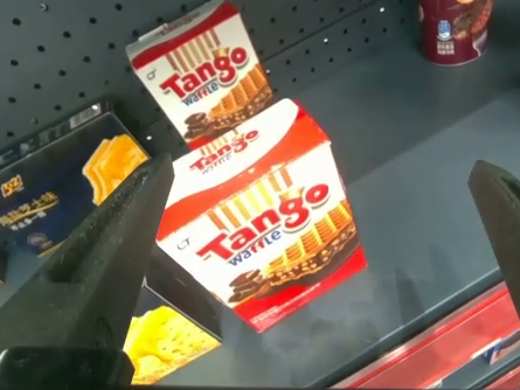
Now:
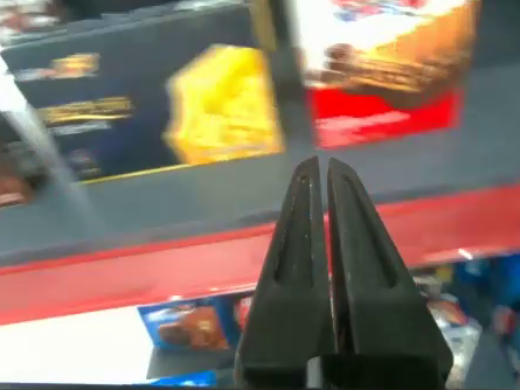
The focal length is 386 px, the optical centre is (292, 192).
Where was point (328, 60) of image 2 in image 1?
[234, 288]
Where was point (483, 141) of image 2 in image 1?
[392, 278]
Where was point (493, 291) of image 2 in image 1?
hidden
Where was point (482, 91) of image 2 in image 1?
[376, 207]
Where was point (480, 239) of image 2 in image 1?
[418, 378]
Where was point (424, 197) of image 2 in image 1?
[361, 368]
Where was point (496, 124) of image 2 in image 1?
[398, 251]
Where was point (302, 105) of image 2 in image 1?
hidden
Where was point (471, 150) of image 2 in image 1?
[385, 293]
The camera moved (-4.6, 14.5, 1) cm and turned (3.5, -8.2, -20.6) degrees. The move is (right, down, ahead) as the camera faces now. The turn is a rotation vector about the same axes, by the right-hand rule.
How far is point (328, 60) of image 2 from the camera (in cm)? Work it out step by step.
Same point in image 1: (234, 288)
Lens distortion: small
Corrected for the turn = (234, 288) rotated by (-3.5, 8.2, 20.6) degrees = (254, 294)
Shift in y = 294 - 60 = 234 px
Pixels from centre = 294 - 192 = 102 px
Depth = (focal length * move down - pixels from centre * move ahead) / shift = (386 * 14.5 - 102 * 1) / 234 = (5597 - 102) / 234 = 5495 / 234 = 23.5 cm
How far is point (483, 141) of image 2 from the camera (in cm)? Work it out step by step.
Same point in image 1: (392, 278)
Lens distortion: small
Corrected for the turn = (392, 278) rotated by (-3.5, 8.2, 20.6) degrees = (411, 349)
Shift in y = 349 - 141 = 208 px
Pixels from centre = 349 - 192 = 157 px
Depth = (focal length * move down - pixels from centre * move ahead) / shift = (386 * 14.5 - 157 * 1) / 208 = (5597 - 157) / 208 = 5440 / 208 = 26.2 cm
